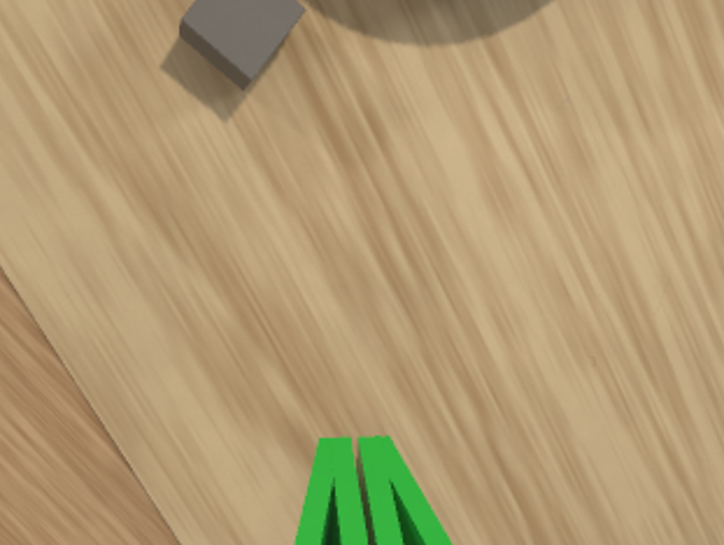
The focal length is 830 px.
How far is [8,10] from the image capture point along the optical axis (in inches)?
11.03

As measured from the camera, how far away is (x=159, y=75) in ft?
0.963

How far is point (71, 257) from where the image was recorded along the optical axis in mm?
292

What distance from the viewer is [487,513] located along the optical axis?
13.39 inches

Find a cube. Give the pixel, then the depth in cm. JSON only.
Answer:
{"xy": [240, 19], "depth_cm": 27.1}

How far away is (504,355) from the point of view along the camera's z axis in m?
0.335

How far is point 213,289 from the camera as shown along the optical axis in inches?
12.01

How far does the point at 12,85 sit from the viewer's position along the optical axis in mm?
282

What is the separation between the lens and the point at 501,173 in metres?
0.327
